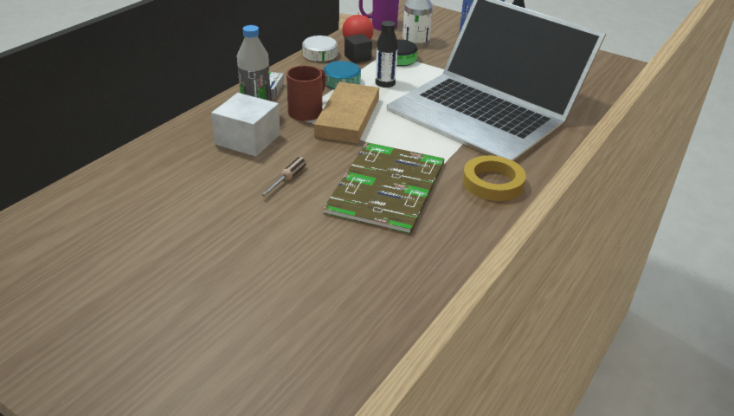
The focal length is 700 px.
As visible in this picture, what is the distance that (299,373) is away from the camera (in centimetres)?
93.0

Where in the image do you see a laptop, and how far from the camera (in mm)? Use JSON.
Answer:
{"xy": [505, 80], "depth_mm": 1542}

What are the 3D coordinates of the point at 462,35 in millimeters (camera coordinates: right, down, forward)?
(220, -396, 1604)

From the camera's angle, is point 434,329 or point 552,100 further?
point 552,100

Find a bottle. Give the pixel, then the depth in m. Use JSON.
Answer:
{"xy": [254, 66], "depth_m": 1.380}

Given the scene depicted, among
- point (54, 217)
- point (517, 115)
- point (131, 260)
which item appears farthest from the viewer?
point (517, 115)

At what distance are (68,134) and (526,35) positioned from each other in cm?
102.2

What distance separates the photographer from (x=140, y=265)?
1.088 meters

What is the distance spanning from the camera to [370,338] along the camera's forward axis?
38.69 inches

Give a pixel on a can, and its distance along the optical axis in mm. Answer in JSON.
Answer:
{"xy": [342, 73], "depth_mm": 1559}

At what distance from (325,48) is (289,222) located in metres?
0.628

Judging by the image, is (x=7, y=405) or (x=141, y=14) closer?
(x=7, y=405)

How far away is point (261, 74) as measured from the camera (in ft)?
4.587

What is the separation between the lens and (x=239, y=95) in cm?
138.6

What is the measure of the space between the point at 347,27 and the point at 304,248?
781 mm

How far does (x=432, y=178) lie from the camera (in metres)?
1.281

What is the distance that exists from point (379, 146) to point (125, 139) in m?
0.674

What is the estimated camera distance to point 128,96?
1.628 metres

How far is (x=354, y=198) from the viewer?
1.226 m

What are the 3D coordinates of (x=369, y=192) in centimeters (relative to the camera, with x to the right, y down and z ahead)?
(0.4, -2.7, 124.0)
